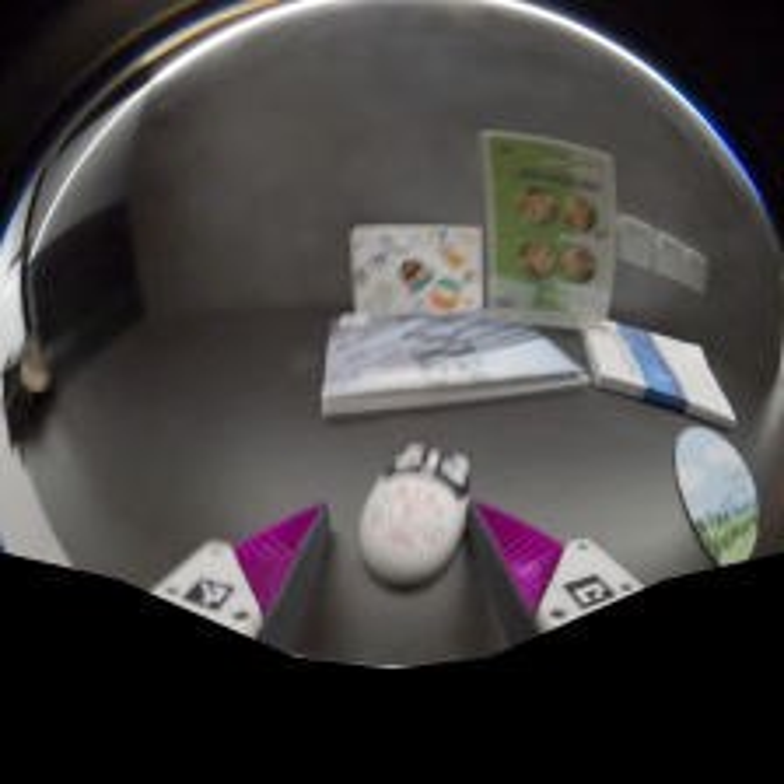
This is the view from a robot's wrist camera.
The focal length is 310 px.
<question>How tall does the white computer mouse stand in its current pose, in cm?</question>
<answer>3 centimetres</answer>
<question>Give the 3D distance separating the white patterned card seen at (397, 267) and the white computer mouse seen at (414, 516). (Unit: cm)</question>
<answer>41 centimetres</answer>
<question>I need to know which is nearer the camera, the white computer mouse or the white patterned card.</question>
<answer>the white computer mouse</answer>
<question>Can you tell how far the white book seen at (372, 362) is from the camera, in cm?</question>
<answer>35 centimetres</answer>
